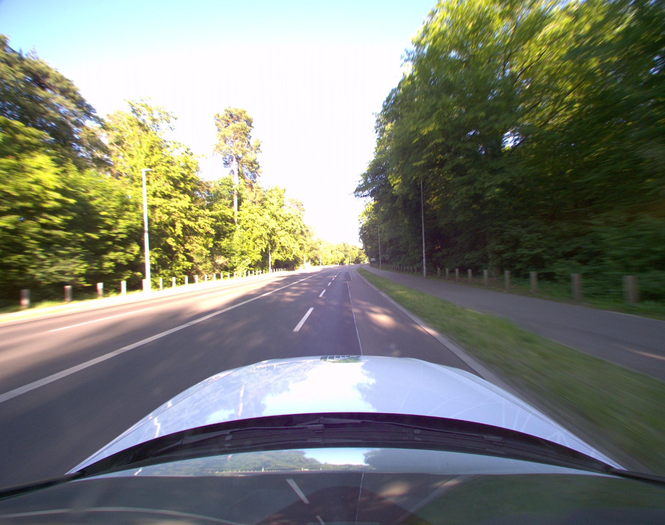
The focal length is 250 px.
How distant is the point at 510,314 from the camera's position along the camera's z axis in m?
6.77

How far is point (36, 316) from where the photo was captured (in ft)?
27.6

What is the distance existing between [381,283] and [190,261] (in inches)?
816

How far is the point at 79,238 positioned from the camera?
13.9 m

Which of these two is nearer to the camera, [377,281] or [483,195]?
[483,195]

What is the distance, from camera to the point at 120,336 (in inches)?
218

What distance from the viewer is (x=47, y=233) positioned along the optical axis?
40.7 feet

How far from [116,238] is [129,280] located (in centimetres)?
318

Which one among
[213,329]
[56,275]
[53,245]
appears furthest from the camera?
[53,245]

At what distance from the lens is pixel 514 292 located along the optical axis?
411 inches

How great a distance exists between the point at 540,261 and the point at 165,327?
16.6m

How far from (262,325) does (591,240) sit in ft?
45.3

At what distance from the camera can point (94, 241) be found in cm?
1546

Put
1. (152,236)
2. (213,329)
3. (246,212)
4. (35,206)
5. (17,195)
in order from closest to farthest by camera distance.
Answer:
(213,329), (17,195), (35,206), (152,236), (246,212)

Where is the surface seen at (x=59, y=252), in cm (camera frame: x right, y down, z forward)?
(-1401, -43, 1254)

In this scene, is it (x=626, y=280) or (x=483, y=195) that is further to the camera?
(x=483, y=195)

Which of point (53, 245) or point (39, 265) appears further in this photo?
point (53, 245)

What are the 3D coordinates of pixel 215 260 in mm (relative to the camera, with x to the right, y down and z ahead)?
(-14289, -86, 29344)

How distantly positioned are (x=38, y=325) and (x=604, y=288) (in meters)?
16.7

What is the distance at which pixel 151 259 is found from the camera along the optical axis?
19104 mm

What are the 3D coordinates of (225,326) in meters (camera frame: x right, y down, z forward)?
(-2.78, 1.62, 6.19)

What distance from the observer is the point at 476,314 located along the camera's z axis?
6.70 m

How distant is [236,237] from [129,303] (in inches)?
1100
